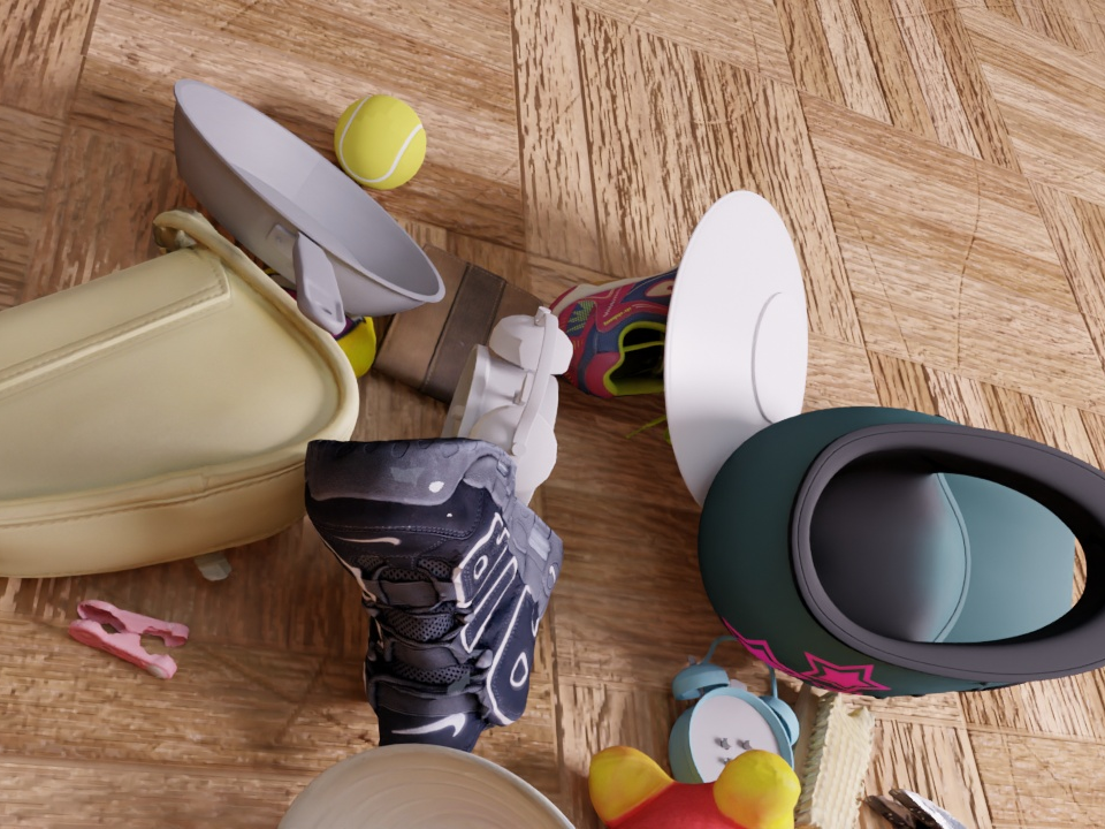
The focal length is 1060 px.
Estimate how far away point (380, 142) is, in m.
0.720
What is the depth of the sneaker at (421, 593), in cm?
51.1
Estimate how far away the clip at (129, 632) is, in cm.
53.5
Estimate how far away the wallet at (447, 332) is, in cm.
72.3
